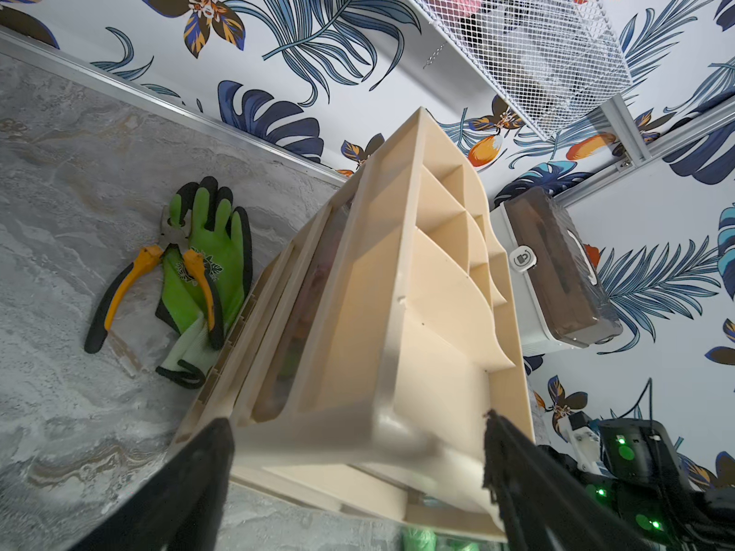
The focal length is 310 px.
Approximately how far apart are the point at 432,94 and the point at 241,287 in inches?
16.73

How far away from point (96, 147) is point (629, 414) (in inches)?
40.34

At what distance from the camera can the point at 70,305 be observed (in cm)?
27.1

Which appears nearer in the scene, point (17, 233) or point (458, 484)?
point (458, 484)

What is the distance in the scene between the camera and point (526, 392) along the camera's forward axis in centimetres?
21.6

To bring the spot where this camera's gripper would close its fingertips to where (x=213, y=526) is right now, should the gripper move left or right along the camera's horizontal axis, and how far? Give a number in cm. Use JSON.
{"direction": "left", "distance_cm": 4.1}

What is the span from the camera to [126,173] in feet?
1.12

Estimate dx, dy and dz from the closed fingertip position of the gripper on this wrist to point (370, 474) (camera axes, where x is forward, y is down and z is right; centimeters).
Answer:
(11.6, 7.8, 0.3)

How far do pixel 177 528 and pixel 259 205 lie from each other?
41.8 centimetres

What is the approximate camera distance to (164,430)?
0.930ft

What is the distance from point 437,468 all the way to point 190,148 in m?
0.45

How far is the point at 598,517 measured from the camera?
0.213 ft

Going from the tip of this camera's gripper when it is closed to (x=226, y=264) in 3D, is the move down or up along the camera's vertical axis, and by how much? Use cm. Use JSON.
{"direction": "up", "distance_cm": 5.9}

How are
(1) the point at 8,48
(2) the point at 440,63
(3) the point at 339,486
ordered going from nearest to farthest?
(3) the point at 339,486 → (1) the point at 8,48 → (2) the point at 440,63

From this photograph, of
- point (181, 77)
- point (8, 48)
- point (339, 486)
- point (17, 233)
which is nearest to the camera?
point (339, 486)

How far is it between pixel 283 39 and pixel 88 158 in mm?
272

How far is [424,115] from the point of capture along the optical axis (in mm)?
206

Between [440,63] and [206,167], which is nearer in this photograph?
[206,167]

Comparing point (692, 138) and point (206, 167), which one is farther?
point (692, 138)

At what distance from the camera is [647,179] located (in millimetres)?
712

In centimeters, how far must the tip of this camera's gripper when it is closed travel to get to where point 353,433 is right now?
0.3

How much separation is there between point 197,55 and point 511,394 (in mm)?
517

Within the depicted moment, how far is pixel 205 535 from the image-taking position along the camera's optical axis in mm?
84

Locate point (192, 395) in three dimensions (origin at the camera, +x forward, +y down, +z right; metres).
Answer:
(0.306, 0.110, -0.173)

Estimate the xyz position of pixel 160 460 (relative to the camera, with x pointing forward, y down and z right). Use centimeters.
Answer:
(27.4, 15.2, -18.2)

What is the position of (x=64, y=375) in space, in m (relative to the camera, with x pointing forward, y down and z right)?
(0.254, 0.078, -0.251)

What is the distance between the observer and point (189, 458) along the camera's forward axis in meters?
0.08
